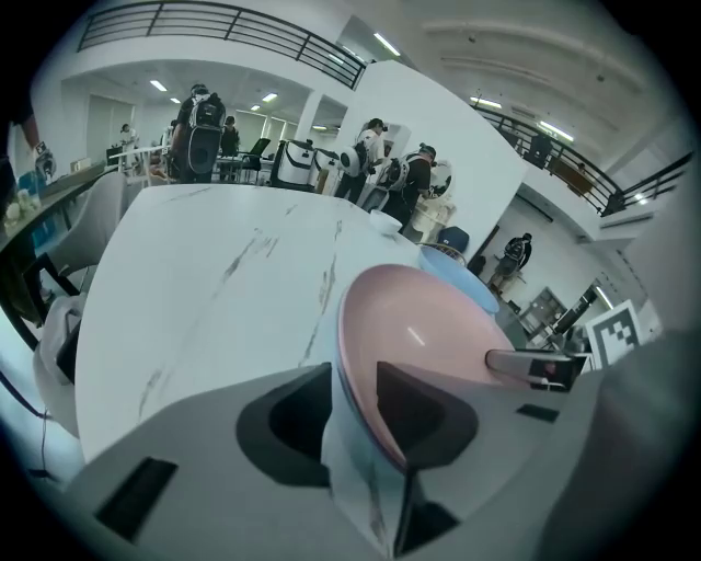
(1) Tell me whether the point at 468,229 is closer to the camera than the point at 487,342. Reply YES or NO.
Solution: NO
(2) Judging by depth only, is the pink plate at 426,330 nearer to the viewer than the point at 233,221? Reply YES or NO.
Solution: YES
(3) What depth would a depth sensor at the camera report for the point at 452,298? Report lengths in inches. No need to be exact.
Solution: Somewhere near 7 inches.
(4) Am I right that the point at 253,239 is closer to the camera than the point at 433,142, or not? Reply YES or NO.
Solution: YES
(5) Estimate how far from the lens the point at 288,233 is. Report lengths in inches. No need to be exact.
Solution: Somewhere near 10 inches.
